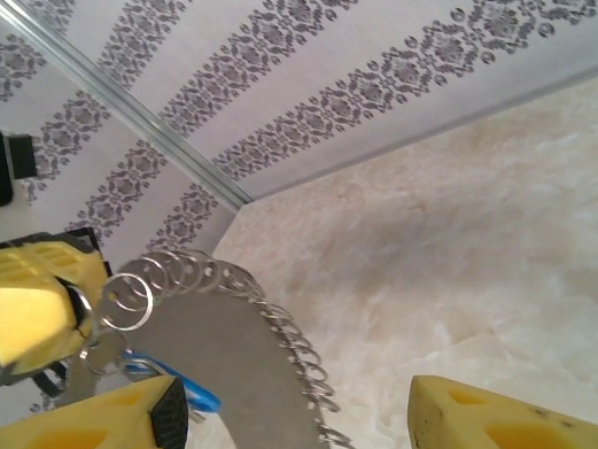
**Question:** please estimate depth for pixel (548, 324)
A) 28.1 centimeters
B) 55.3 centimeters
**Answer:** A

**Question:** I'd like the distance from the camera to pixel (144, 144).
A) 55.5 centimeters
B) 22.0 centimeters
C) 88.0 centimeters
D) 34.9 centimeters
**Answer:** C

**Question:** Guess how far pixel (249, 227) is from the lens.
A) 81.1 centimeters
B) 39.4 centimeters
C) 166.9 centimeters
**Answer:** A

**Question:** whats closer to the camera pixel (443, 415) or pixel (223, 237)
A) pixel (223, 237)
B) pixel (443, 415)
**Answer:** B

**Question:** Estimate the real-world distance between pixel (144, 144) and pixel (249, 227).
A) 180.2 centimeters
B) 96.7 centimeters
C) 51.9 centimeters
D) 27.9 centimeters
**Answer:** D

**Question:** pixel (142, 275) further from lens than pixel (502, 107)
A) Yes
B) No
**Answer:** B

